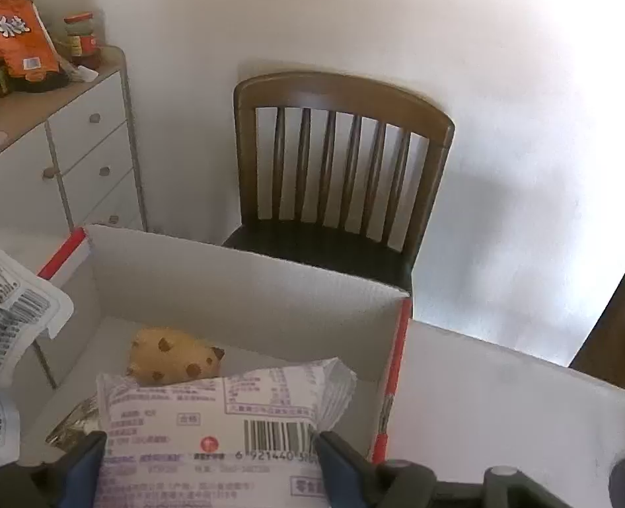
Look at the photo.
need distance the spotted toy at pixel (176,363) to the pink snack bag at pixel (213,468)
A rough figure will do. 28 centimetres
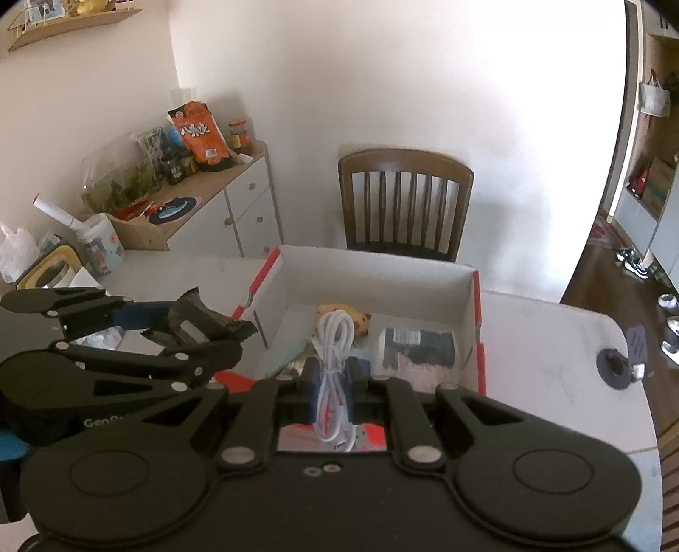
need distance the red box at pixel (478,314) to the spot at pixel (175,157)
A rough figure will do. 101 centimetres
